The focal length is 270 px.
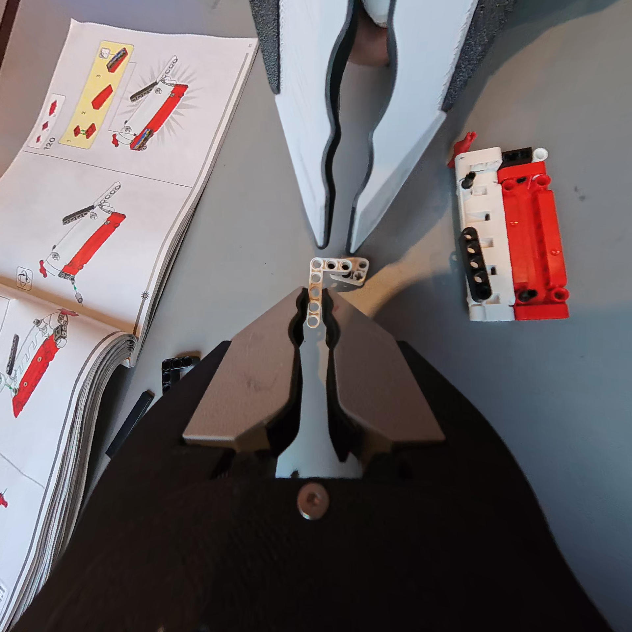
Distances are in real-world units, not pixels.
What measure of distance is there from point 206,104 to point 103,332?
19.0 centimetres

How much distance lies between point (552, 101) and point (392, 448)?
0.749 feet

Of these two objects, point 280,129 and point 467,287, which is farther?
point 280,129

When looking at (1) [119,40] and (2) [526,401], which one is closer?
(2) [526,401]

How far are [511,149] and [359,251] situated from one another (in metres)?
0.110

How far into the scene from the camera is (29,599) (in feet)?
0.531

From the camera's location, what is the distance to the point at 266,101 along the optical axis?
20.4 centimetres

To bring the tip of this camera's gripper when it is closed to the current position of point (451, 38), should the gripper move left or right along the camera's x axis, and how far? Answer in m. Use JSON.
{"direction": "right", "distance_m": 0.044}

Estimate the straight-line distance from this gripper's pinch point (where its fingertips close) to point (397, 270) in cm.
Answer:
5.4

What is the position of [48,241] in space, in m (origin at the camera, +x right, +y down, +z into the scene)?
(-0.209, -0.058, 0.207)

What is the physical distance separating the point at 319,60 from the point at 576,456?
212 millimetres

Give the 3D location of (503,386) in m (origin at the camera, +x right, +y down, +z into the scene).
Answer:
(0.102, 0.038, 0.144)

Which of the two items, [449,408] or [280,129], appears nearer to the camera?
[449,408]

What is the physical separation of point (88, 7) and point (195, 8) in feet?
0.410

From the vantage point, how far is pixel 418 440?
2.52 inches

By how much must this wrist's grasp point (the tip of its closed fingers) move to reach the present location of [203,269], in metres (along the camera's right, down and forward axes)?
(-0.081, -0.019, 0.039)

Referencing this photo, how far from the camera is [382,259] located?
0.168m

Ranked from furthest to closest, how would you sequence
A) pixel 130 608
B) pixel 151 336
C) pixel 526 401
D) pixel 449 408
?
1. pixel 151 336
2. pixel 526 401
3. pixel 449 408
4. pixel 130 608

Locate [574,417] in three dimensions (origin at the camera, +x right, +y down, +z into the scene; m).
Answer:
(0.132, 0.052, 0.136)

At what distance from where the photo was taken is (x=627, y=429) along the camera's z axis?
5.16 inches

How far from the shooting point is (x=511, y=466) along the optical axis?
59 millimetres

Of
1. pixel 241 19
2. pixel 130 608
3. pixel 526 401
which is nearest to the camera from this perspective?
pixel 130 608

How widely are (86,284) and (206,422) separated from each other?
0.196 meters

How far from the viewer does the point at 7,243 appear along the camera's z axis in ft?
0.704

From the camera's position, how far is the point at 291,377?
8.0 cm

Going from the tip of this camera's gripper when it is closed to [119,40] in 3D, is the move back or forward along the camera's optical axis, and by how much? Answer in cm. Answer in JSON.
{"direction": "forward", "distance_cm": 8.7}

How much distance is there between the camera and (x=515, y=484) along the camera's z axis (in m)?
0.056
